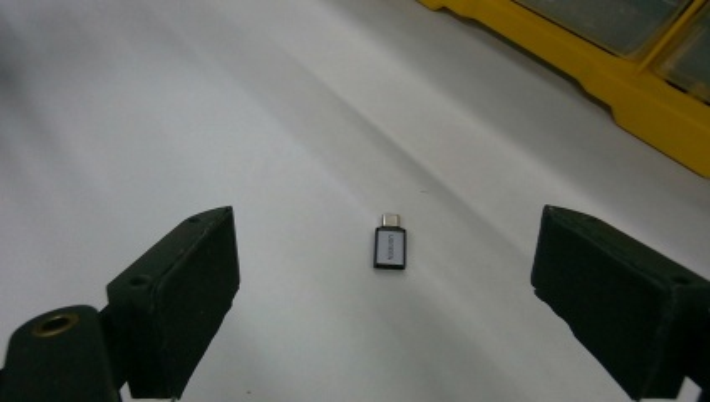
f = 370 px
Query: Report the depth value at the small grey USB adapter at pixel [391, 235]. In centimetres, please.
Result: Approximately 16.7 centimetres.
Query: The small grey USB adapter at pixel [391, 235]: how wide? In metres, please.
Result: Something like 0.014 metres.
